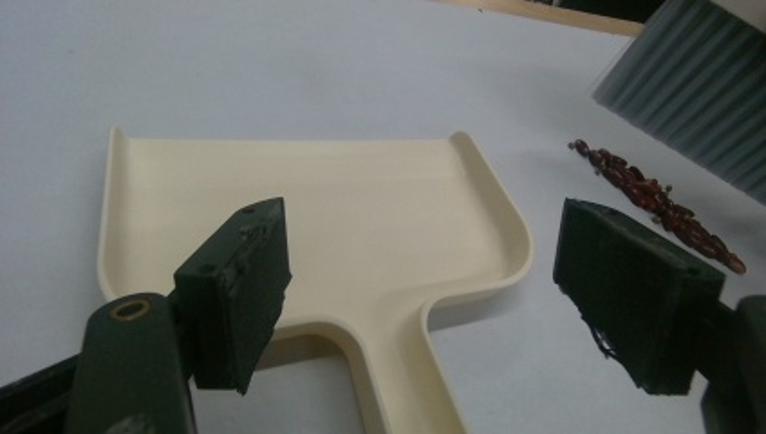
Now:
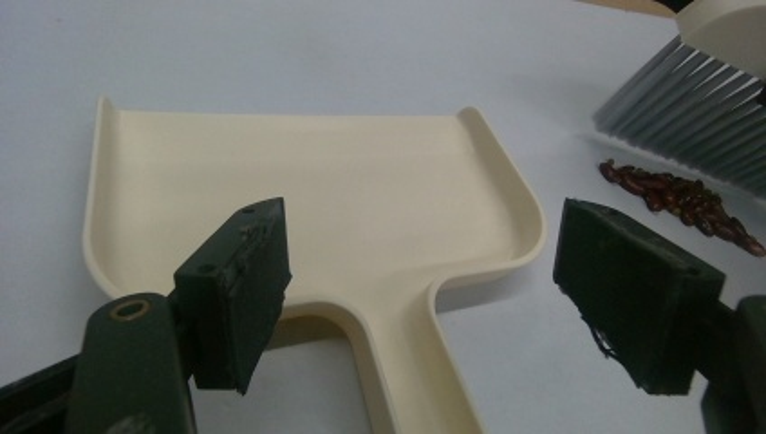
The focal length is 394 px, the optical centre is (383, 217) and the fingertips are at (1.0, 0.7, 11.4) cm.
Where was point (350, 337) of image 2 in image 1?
[347, 355]
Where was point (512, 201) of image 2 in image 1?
[501, 222]
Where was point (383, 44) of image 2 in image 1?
[378, 71]
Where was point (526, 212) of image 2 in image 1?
[515, 233]
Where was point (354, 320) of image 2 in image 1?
[351, 339]
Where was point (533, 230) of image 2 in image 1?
[522, 251]
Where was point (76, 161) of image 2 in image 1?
[88, 187]
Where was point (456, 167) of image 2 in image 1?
[448, 189]
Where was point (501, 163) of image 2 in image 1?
[490, 186]
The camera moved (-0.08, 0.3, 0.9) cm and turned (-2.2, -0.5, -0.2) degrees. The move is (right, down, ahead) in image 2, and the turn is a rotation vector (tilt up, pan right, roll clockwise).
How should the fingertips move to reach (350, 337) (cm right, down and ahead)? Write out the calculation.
Match in image 1: (347, 355)
Lens distortion: small
With the camera's turn undone = (347, 355) rotated by (2.2, 0.5, 0.2) degrees = (350, 338)
Shift in y = 338 − 337 = 1 px, too small to triangulate
Depth by eye ≈ 13.2 cm
Right of the camera = (x − centre x) × depth ÷ focal length = (350 − 383) × 13.2 ÷ 394 = -1.1 cm
Down from the camera = (y − centre y) × depth ÷ focal length = (337 − 217) × 13.2 ÷ 394 = 4.0 cm
From the fingertips = (right, down, depth) − fingertips = (-1.1, 4.0, 13.2) − (1.0, 0.7, 11.4) = (-2.1, 3.3, 1.8) cm
Is that point where the fingertips would close? no
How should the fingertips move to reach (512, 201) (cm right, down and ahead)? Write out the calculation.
Match in image 1: (501, 222)
Lens distortion: small
With the camera's turn undone = (501, 222) rotated by (2.2, 0.5, 0.2) degrees = (505, 207)
Shift in x = 505 − 512 = -7 px, too small to triangulate
Depth by eye ≈ 18.8 cm
Right of the camera = (x − centre x) × depth ÷ focal length = (512 − 383) × 18.8 ÷ 394 = 6.2 cm
Down from the camera = (y − centre y) × depth ÷ focal length = (201 − 217) × 18.8 ÷ 394 = -0.8 cm
From the fingertips = (right, down, depth) − fingertips = (6.2, -0.8, 18.8) − (1.0, 0.7, 11.4) = (5.2, -1.5, 7.4) cm
Is that point where the fingertips would close? no
